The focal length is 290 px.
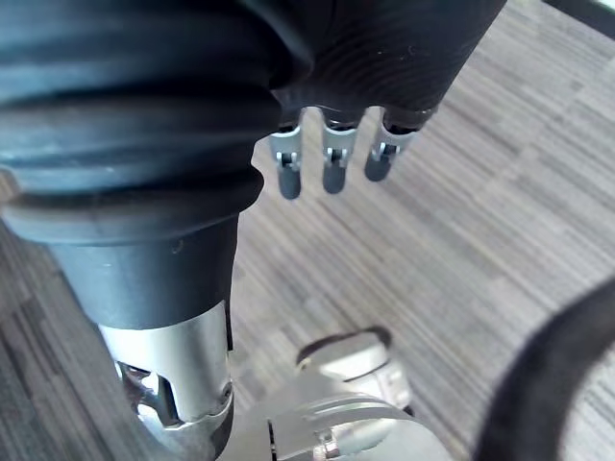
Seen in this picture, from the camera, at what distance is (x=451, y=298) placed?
0.539 m

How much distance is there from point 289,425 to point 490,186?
593 millimetres

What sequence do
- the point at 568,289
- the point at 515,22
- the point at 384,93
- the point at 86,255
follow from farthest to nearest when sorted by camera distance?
the point at 515,22, the point at 568,289, the point at 384,93, the point at 86,255

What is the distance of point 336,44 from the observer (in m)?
0.073

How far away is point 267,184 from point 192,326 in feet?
2.050

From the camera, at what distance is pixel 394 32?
0.234ft

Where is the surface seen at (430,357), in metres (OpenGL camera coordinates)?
(0.236, -0.210, -0.519)

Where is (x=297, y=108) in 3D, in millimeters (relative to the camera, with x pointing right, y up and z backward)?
(0, 45, -97)

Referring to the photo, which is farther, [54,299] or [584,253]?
[54,299]

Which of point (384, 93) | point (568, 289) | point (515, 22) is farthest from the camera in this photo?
point (515, 22)

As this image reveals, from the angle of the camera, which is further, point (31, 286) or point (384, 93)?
point (31, 286)

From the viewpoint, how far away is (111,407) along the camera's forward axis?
61.1cm

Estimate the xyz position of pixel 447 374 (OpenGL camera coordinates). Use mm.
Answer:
(261, -234, -506)

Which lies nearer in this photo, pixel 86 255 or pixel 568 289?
pixel 86 255

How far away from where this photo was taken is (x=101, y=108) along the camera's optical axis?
1.78 inches

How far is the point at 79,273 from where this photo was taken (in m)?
0.072

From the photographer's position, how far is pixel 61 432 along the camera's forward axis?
2.021 feet

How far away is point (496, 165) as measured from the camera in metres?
0.589

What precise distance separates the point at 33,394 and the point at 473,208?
41.52 inches

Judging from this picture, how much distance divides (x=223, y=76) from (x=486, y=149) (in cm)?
70.2

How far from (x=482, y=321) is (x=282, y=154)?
539 mm

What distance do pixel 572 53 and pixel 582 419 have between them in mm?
730

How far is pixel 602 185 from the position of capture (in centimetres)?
53.2
